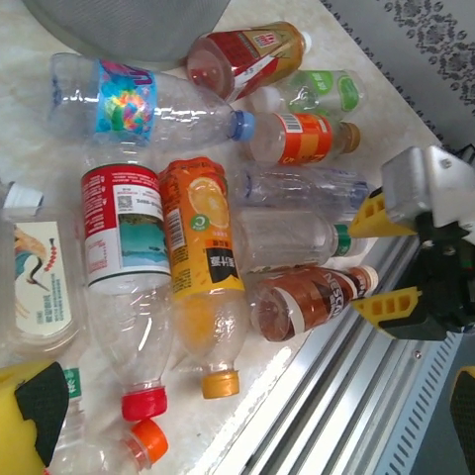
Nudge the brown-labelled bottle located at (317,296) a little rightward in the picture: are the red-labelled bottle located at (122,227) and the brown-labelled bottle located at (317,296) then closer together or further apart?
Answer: Further apart.
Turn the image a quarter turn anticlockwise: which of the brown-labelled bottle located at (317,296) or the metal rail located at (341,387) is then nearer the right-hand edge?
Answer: The metal rail.
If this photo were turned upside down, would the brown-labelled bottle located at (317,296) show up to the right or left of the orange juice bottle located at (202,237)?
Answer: Left.
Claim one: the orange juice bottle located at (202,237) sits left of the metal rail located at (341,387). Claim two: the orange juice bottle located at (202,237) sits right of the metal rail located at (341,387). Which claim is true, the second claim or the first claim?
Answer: The first claim.
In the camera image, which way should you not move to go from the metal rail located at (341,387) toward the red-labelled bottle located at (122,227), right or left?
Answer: Right.
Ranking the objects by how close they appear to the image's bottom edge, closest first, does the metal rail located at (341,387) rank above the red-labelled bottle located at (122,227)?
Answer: Yes.
